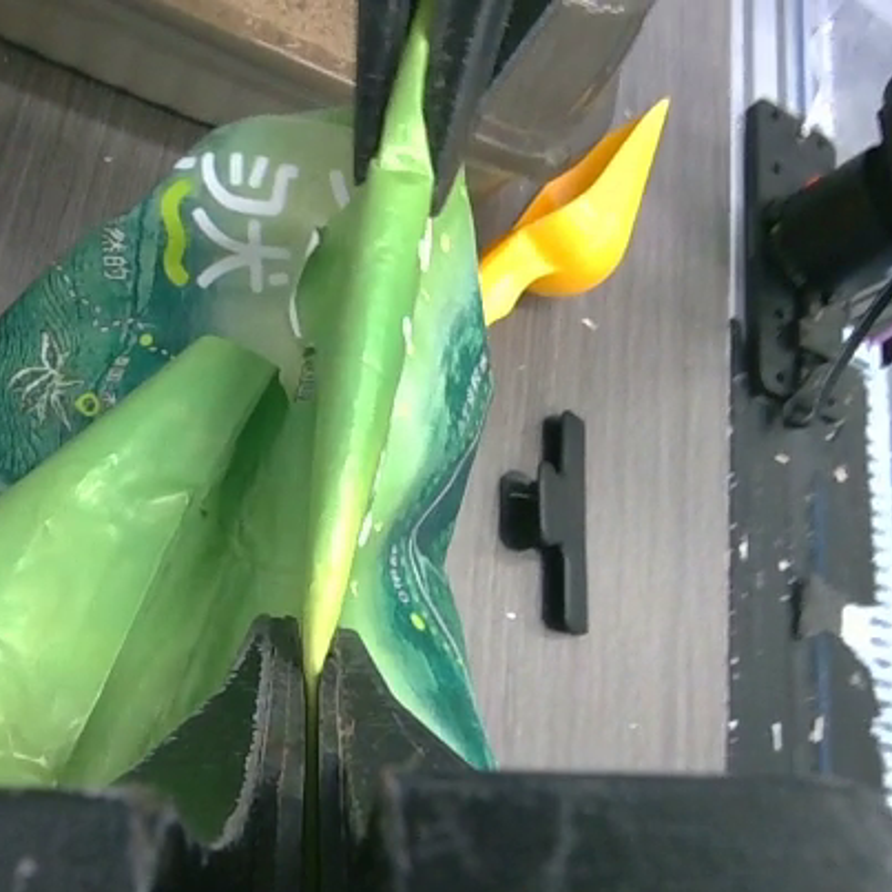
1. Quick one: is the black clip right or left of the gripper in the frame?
right
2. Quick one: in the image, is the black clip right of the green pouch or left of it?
right
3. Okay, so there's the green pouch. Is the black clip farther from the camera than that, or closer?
farther
